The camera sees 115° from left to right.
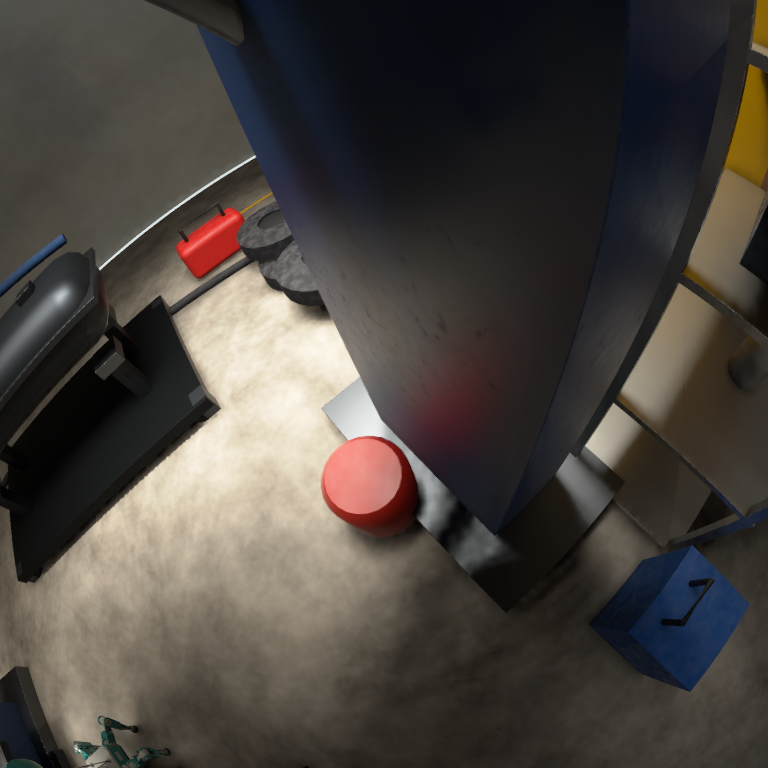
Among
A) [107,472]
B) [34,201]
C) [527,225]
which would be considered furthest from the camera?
[34,201]

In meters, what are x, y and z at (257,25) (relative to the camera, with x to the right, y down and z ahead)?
(-0.157, -0.445, 0.304)

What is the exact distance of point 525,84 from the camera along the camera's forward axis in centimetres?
17.3

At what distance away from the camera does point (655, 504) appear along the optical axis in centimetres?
124.3

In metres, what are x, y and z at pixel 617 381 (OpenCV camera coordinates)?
(0.648, -0.007, 0.922)

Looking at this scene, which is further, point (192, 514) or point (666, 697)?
point (192, 514)

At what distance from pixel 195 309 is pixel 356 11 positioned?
2.791 meters

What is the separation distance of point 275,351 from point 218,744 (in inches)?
85.59

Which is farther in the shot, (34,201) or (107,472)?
(34,201)

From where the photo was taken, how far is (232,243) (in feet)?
9.032

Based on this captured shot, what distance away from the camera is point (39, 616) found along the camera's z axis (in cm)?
151.0

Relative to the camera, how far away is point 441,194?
326 mm

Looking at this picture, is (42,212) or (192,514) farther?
(42,212)

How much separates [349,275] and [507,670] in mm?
1477

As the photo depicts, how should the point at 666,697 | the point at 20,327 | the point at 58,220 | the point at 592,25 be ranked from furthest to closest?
the point at 58,220, the point at 20,327, the point at 666,697, the point at 592,25

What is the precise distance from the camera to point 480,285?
38.3 centimetres

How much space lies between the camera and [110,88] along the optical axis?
2.428 meters

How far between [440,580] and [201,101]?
16.586 feet

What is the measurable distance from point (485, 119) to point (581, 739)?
184.6cm

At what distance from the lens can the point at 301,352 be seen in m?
2.138

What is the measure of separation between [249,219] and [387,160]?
8.490 ft

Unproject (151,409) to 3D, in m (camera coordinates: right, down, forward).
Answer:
(-1.377, 0.151, 1.966)

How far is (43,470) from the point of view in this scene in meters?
1.944
